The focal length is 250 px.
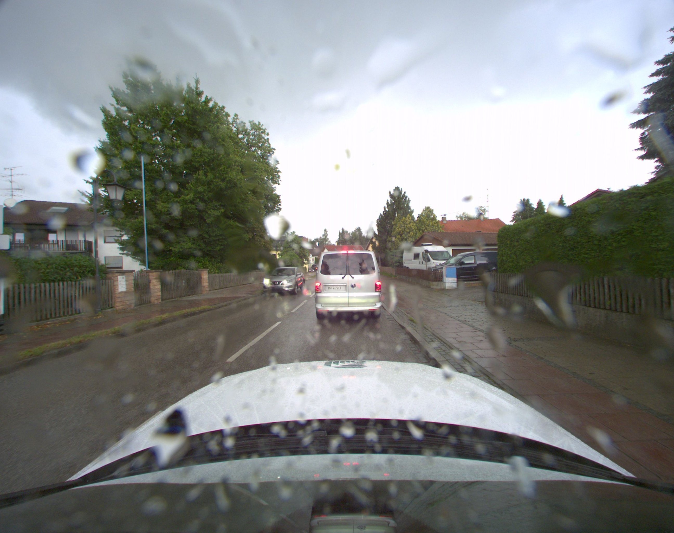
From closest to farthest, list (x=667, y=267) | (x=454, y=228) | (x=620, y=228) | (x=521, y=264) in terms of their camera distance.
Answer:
(x=667, y=267)
(x=620, y=228)
(x=521, y=264)
(x=454, y=228)

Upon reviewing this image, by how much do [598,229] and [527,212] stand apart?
62.3 metres

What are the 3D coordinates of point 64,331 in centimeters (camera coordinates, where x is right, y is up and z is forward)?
(-669, -157, 608)

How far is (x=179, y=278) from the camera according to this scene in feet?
41.7

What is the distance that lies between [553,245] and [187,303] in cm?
1293

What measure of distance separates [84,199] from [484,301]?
64.0 ft

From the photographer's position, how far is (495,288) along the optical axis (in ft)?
25.7

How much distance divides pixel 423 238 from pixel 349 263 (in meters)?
18.7

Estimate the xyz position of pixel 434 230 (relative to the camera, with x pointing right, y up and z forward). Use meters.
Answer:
(10.08, 3.74, 27.53)

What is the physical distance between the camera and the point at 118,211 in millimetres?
14187

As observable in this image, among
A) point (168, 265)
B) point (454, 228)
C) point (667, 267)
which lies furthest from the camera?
point (454, 228)

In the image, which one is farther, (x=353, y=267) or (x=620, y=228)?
(x=353, y=267)

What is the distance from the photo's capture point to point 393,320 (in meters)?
6.47

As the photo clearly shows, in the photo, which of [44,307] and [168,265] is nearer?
[44,307]

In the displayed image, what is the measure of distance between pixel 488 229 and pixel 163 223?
36.7 metres

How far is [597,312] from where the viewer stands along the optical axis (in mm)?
4566

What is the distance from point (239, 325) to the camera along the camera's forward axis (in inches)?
269

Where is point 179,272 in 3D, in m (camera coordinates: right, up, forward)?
(-8.26, -0.36, 12.86)

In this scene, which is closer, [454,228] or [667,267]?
[667,267]

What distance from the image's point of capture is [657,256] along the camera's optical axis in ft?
12.1

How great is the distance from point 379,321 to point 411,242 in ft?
72.2

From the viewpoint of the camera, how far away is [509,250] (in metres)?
7.50

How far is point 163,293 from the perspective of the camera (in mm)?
11635
